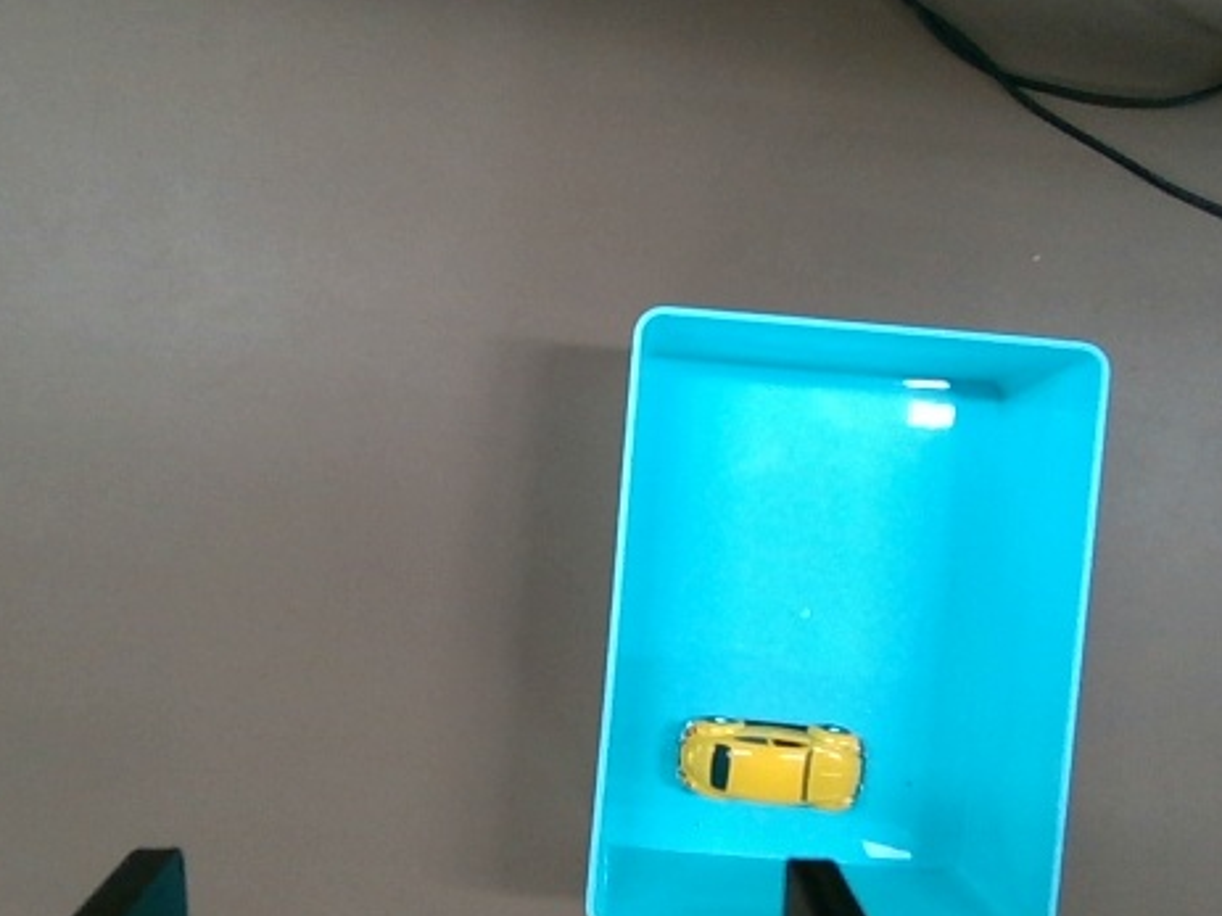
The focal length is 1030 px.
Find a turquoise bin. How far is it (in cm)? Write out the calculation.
Position in the image: (856, 502)
Endpoints: (612, 618), (1080, 658)
Apparent size = √((1080 − 612)² + (658 − 618)²) = 470 px
Real size ≈ 25.1 cm
Depth = focal length × real size ÷ apparent size = 1030 × 25.1 ÷ 470 = 55.0 cm
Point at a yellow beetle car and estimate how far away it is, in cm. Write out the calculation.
Position in the image: (803, 766)
Endpoints: (679, 756), (860, 770)
Apparent size = √((860 − 679)² + (770 − 756)²) = 182 px
Real size ≈ 10.5 cm
Depth = focal length × real size ÷ apparent size = 1030 × 10.5 ÷ 182 = 59.4 cm
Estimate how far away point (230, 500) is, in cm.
61.4
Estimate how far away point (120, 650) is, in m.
0.616
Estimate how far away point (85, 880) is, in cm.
62.0
